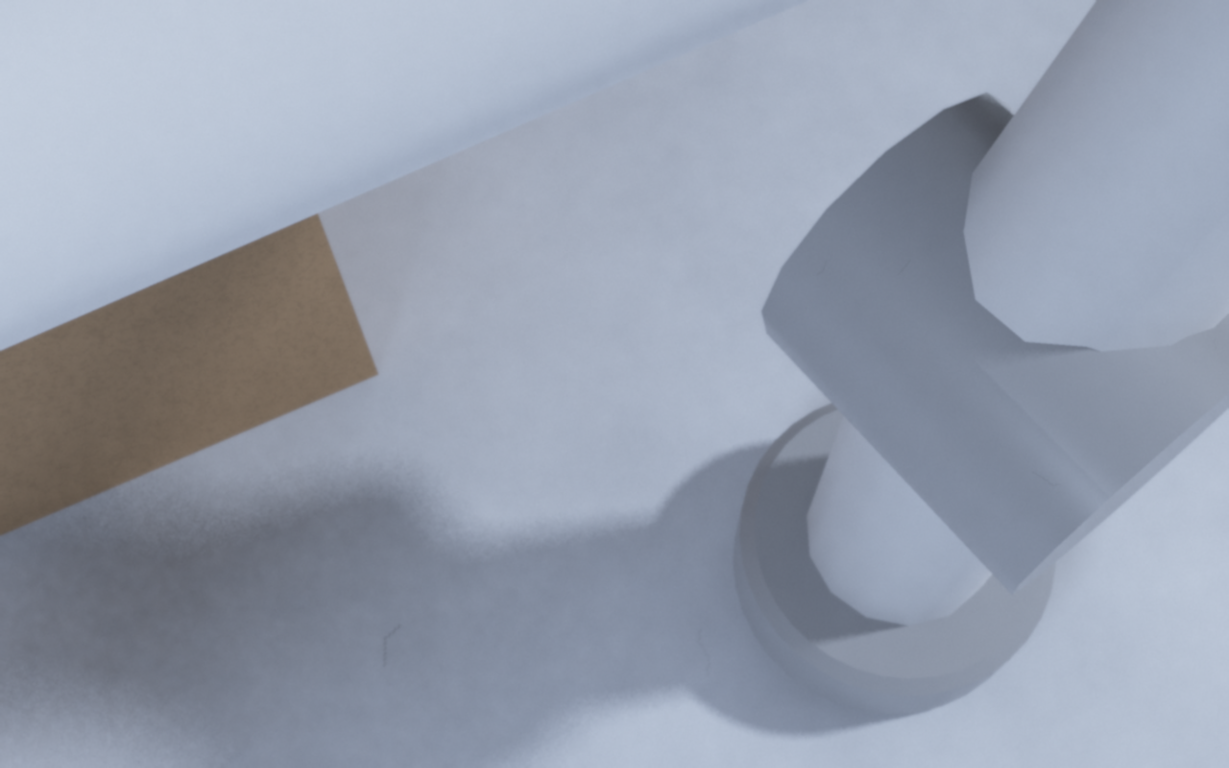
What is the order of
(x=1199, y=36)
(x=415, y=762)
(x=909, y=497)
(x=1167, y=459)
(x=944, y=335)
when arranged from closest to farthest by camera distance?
(x=1199, y=36), (x=944, y=335), (x=1167, y=459), (x=909, y=497), (x=415, y=762)

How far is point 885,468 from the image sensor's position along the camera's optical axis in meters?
0.325

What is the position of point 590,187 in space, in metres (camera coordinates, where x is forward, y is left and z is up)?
(0.508, 0.009, 0.069)

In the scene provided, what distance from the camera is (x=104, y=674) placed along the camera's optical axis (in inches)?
17.35

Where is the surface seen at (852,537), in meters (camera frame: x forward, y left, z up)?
(0.372, -0.061, -0.039)

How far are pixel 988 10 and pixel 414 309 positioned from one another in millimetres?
239

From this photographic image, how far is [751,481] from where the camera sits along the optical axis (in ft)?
1.415

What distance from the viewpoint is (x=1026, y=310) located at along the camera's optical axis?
0.265 metres

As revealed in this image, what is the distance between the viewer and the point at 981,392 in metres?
0.271

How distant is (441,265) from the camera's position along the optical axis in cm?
49.6

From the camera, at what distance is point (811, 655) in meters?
0.409

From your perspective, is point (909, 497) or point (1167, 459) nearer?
point (1167, 459)

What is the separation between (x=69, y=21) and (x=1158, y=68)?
0.170 meters

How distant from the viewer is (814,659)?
409mm

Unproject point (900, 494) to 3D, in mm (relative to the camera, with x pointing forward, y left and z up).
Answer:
(329, -65, -25)

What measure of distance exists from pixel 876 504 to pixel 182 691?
22.4 cm

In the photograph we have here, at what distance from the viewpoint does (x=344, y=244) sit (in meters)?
0.500

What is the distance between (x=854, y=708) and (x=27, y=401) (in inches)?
9.88

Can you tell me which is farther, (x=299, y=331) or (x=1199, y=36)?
(x=299, y=331)

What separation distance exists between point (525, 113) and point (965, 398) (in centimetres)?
14.4

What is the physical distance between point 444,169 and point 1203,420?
0.994 feet

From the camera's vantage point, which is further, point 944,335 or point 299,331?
point 299,331

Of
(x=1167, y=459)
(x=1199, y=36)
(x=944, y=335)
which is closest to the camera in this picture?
(x=1199, y=36)
